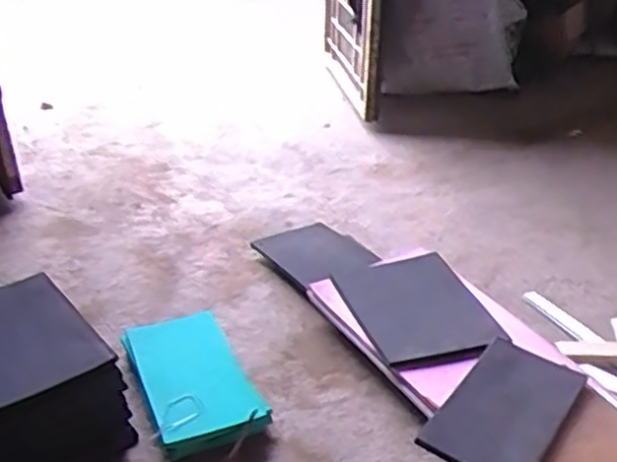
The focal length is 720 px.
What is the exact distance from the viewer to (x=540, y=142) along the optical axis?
82.08 inches

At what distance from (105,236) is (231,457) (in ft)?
2.39

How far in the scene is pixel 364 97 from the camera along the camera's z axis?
2.25 meters

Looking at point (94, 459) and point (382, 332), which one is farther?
point (382, 332)

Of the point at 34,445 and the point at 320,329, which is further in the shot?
the point at 320,329

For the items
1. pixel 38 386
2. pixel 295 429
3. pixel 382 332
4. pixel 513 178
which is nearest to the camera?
pixel 38 386

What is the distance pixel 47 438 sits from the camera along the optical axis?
0.99 metres

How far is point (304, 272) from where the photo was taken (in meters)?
1.34

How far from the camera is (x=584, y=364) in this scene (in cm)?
116.4

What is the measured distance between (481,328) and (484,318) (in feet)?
0.07

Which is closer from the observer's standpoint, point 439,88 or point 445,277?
point 445,277

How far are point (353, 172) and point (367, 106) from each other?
0.40 metres

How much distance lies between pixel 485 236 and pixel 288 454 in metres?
0.77

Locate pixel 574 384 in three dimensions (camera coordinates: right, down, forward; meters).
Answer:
(0.401, 0.232, 1.071)

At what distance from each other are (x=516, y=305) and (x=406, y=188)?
54.8 cm

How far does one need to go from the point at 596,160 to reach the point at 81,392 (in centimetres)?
155.3

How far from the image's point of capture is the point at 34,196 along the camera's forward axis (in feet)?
5.63

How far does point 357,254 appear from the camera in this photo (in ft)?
4.66

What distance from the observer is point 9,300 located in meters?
1.16

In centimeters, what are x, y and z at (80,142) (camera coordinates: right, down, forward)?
(-64.2, -24.8, 207.5)

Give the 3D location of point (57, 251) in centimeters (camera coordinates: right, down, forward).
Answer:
(-53.6, 4.5, 156.5)

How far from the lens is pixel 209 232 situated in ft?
5.29

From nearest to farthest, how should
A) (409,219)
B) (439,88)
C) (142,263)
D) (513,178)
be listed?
(142,263) < (409,219) < (513,178) < (439,88)
